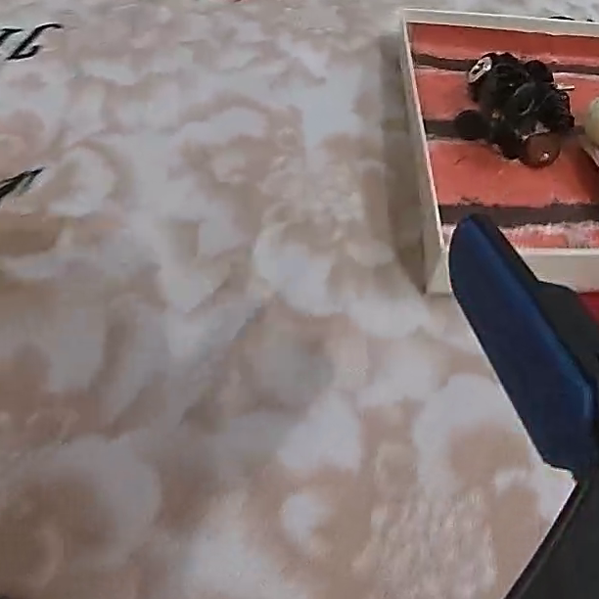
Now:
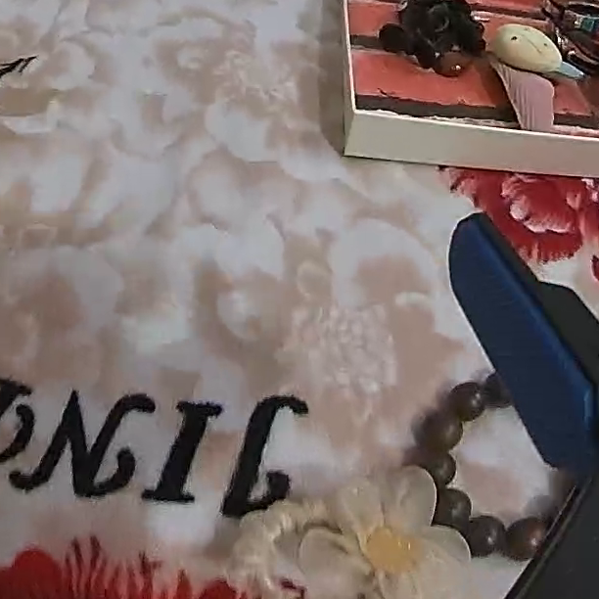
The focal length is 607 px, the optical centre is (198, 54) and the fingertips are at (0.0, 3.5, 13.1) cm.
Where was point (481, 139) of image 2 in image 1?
[590, 264]
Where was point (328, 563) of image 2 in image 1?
out of view
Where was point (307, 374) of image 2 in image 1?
[390, 587]
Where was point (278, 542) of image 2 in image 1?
out of view
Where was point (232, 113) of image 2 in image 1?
[287, 246]
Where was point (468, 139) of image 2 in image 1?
[584, 266]
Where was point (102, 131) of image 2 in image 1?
[124, 276]
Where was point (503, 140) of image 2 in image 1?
out of view
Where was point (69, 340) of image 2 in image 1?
[99, 558]
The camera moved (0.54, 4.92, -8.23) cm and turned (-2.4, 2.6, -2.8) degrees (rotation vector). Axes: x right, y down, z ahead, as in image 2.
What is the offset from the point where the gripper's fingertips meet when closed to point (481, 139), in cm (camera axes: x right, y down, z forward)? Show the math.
Match in image 1: (590, 264)
Lens distortion: too large to triangulate
Depth by eye ≈ 32.8 cm
Right of the camera ≈ 16.6 cm
Down from the camera ≈ 5.0 cm
From the fingertips = (right, down, depth) − fingertips = (16.6, 5.0, 32.8) − (0.0, 3.5, 13.1) = (16.6, 1.5, 19.7) cm
Between the fingers? no
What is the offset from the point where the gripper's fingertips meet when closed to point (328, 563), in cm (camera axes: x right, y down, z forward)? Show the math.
Match in image 1: out of view, so can't triangulate
Depth by eye ≈ 14.8 cm
Right of the camera ≈ 4.4 cm
Down from the camera ≈ 17.3 cm
From the fingertips = (right, down, depth) − fingertips = (4.4, 17.3, 14.8) − (0.0, 3.5, 13.1) = (4.4, 13.8, 1.7) cm
Between the fingers? no
